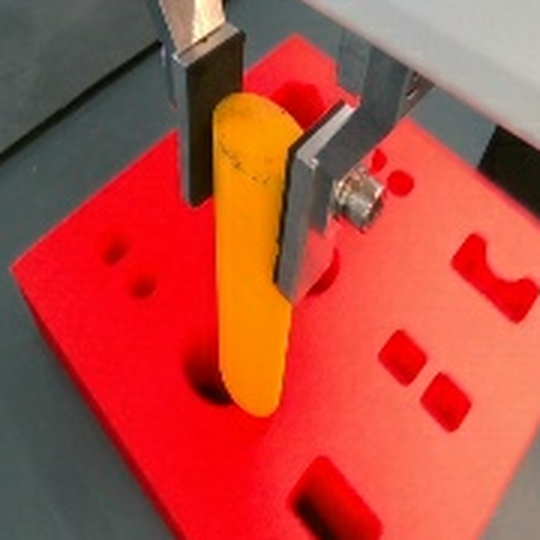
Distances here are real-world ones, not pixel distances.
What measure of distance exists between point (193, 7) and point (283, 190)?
0.05 m

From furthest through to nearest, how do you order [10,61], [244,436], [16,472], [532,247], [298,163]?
1. [10,61]
2. [532,247]
3. [16,472]
4. [244,436]
5. [298,163]

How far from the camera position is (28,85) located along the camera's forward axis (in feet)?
1.12

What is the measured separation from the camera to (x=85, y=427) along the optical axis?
251 millimetres

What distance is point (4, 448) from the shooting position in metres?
0.24

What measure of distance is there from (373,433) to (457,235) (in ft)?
0.35

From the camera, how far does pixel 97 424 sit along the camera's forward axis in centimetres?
25.2

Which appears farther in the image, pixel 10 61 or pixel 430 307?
pixel 10 61

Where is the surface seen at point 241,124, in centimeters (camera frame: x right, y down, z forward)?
(-0.8, -3.1, 13.8)

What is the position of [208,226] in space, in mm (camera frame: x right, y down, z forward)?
(-34, -18, 260)

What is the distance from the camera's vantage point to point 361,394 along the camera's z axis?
0.22 m

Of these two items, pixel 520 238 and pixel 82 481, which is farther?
pixel 520 238

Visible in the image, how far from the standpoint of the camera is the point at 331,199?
0.383ft

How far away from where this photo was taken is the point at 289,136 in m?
0.14

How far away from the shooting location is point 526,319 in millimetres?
251

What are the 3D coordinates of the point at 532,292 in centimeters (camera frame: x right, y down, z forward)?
(13.9, 1.0, 26.4)

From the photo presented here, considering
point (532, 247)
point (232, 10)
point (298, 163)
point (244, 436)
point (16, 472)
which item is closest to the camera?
point (298, 163)

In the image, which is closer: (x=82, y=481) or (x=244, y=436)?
(x=244, y=436)

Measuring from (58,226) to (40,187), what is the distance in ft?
0.31

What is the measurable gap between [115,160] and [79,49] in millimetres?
79

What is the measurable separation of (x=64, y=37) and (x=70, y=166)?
79mm

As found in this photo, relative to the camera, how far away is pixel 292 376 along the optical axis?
22.4cm

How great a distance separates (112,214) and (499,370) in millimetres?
209
